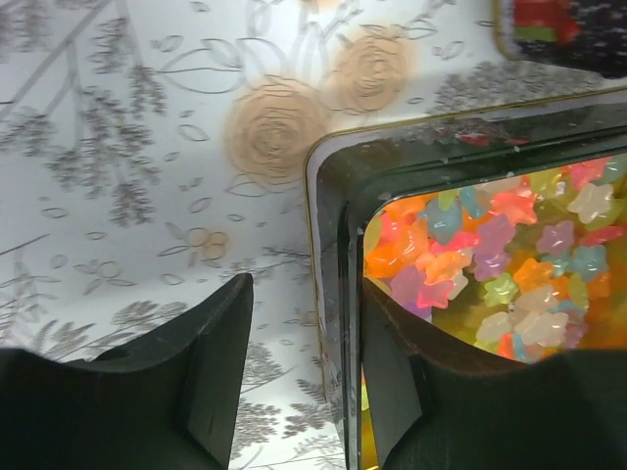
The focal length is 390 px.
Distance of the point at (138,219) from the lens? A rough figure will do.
145 millimetres

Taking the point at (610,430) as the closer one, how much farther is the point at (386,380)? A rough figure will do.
59 millimetres

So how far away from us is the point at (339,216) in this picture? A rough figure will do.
120 millimetres

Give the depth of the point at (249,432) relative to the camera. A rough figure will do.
229 millimetres

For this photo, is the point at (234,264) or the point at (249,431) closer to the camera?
the point at (234,264)

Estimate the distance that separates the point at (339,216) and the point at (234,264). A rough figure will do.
64 millimetres

